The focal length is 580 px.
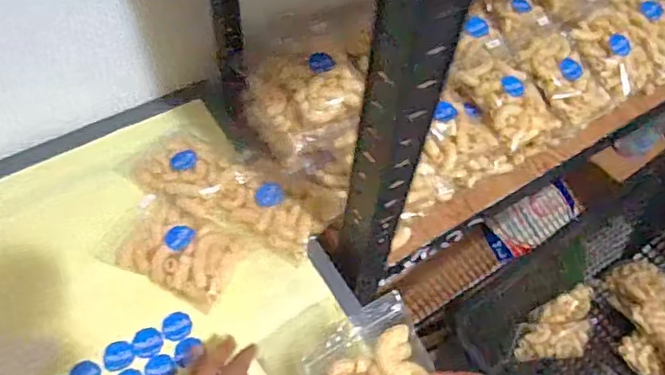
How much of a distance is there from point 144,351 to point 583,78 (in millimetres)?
558

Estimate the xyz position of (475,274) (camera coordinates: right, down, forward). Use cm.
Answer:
(24.6, 14.9, 100.0)

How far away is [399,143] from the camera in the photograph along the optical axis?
1.428 ft

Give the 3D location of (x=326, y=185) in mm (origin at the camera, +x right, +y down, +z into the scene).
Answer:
(-7, -2, 621)

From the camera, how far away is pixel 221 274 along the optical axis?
56.5cm

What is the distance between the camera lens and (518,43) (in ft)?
2.302

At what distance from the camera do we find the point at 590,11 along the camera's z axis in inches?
28.40

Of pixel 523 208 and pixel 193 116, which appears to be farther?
pixel 523 208

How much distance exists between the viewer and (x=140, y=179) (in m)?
0.616

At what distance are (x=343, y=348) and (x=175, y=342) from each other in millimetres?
171

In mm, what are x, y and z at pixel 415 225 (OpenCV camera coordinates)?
(90, 41, 635)

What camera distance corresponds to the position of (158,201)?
23.67 inches

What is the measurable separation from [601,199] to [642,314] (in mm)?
216

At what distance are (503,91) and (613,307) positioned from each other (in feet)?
1.593

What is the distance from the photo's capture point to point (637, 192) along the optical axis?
1003mm

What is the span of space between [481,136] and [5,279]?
19.60 inches

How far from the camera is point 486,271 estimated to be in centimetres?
100.2

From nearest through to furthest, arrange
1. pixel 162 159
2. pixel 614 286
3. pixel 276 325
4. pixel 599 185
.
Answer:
1. pixel 276 325
2. pixel 162 159
3. pixel 614 286
4. pixel 599 185

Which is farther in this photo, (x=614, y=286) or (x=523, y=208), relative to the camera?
(x=523, y=208)

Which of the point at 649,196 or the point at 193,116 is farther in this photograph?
the point at 649,196

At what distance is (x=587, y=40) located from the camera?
2.263 ft

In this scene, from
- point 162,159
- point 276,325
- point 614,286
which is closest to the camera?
point 276,325

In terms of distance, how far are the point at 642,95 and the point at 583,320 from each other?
357 mm
